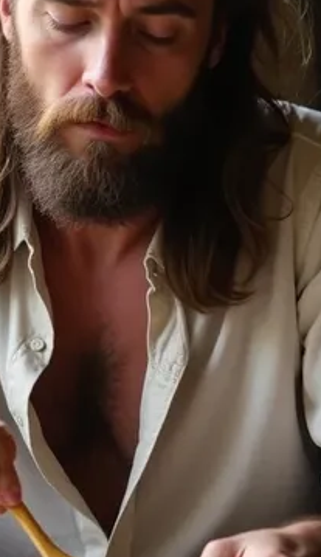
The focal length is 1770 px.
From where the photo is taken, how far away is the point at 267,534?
135cm

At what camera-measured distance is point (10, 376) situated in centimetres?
178

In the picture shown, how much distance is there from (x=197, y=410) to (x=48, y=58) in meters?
0.39

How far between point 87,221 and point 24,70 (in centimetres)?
16

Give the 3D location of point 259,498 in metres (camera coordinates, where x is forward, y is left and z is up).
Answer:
(1.86, -0.10, -0.23)

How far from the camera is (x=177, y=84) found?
5.79 ft

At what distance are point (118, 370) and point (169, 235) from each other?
151 mm

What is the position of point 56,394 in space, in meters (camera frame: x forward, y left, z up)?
(1.81, 0.11, -0.12)

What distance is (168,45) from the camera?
1749 mm

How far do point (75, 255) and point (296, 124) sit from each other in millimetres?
292

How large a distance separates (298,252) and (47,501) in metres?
0.37

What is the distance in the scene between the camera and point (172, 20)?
173 cm

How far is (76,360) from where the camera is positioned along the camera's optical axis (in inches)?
72.1

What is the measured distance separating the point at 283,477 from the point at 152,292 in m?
0.24

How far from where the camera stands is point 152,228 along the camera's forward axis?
74.3 inches

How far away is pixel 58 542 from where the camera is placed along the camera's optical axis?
1.79 metres

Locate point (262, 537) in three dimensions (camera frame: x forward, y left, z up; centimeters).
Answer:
(134, -8, -19)

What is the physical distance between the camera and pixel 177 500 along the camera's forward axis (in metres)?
1.83
